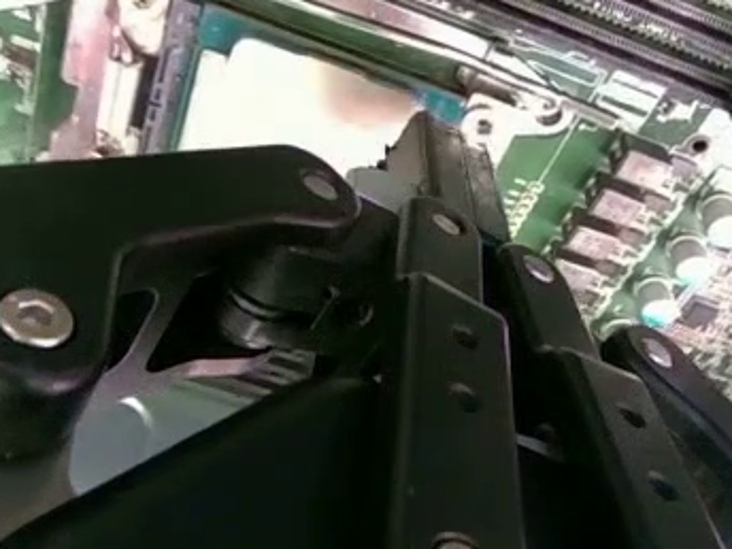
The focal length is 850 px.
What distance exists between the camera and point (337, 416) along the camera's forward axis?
86 millimetres

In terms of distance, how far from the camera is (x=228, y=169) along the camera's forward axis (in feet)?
0.35

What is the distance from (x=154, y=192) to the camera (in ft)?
0.32

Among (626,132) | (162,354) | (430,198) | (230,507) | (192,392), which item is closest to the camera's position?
(230,507)

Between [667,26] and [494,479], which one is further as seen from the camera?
[667,26]

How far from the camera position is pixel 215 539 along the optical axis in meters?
0.07

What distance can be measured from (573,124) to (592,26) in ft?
0.08

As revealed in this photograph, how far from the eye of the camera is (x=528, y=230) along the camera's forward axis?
190 mm

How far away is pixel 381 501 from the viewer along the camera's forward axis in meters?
0.07

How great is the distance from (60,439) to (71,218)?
23 millimetres

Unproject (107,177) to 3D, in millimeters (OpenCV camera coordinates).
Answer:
(-29, -11, 96)

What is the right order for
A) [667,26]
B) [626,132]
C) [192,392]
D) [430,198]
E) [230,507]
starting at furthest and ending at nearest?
[192,392], [626,132], [667,26], [430,198], [230,507]

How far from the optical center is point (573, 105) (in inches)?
6.60

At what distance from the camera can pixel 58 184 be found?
0.09 meters

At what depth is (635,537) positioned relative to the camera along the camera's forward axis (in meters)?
0.08

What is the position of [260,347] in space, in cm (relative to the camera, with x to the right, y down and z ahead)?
(-1.4, 1.0, 11.3)

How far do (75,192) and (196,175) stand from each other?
1.7 cm

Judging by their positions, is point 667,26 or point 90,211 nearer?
point 90,211

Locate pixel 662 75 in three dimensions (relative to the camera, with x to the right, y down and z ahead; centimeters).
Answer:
(5.6, -3.8, 15.7)

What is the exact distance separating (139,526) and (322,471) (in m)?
0.02

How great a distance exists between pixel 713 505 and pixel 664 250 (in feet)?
0.30

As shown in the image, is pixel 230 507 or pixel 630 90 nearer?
pixel 230 507

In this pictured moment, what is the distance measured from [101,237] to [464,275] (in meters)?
0.05
